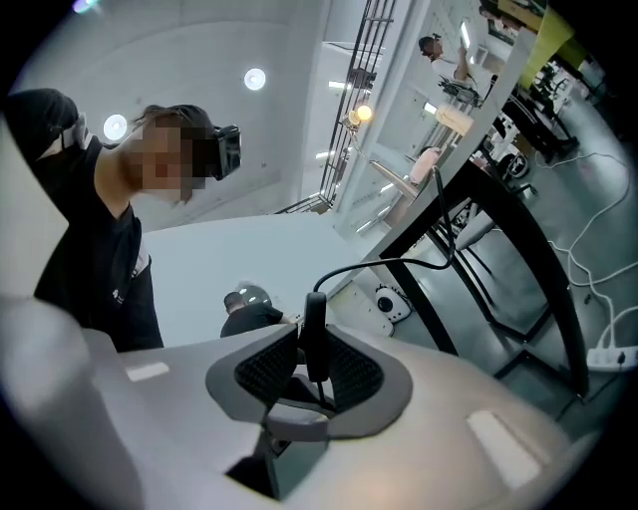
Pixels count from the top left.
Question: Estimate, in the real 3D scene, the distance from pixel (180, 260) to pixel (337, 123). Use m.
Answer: About 4.40 metres, straight-line.

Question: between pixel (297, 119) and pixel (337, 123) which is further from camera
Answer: Pixel (297, 119) sits farther back.

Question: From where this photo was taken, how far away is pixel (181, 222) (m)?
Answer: The camera is 4.57 metres from pixel (181, 222).

